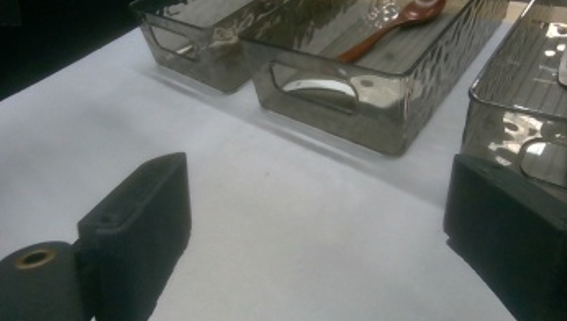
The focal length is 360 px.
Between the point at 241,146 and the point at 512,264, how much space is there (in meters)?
0.259

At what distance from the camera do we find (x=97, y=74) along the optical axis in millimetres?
463

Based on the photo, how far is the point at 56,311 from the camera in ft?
0.156

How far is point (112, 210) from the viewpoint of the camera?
2.64 inches

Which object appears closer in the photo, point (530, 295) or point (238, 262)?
point (530, 295)

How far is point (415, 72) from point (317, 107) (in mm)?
88

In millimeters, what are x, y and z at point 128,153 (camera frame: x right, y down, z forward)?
(-148, -7, 340)

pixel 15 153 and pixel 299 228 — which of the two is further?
pixel 15 153

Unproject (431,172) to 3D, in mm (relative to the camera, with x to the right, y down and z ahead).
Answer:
(108, 9, 260)

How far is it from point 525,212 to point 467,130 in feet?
0.512

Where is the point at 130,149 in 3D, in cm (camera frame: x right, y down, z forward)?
(-14.8, -1.0, 34.4)

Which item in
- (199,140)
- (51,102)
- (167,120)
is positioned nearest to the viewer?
(199,140)

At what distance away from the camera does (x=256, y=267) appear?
23.4 cm

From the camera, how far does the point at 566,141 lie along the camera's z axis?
0.177 m

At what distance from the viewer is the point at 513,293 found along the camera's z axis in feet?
0.250

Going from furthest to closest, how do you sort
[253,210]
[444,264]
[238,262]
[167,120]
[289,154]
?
[167,120] → [289,154] → [253,210] → [238,262] → [444,264]

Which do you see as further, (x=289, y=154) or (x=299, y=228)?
(x=289, y=154)

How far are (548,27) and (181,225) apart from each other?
42.4cm

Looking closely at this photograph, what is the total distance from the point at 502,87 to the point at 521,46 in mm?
43

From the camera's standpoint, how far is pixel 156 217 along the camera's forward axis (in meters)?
0.074

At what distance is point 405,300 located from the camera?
20.3 cm

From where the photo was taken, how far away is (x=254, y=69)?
0.315m

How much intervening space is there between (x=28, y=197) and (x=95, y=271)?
328 mm
